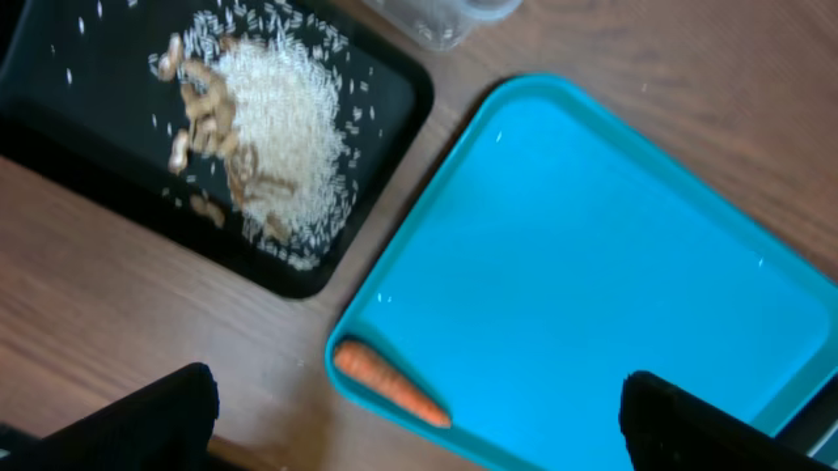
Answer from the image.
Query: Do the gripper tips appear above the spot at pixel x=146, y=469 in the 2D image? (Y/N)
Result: Y
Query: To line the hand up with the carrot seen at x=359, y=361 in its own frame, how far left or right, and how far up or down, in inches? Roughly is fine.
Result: left 2 inches; down 7 inches
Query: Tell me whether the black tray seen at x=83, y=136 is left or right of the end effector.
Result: left
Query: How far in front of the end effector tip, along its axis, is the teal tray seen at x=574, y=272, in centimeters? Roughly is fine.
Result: 23 centimeters
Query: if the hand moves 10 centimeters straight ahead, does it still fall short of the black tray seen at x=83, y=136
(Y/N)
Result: Y
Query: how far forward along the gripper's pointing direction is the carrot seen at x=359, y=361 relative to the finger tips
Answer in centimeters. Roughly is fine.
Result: 19 centimeters
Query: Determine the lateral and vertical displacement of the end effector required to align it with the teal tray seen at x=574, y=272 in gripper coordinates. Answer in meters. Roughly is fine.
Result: right 0.13 meters; down 0.11 meters
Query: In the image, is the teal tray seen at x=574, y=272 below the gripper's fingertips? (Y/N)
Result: N
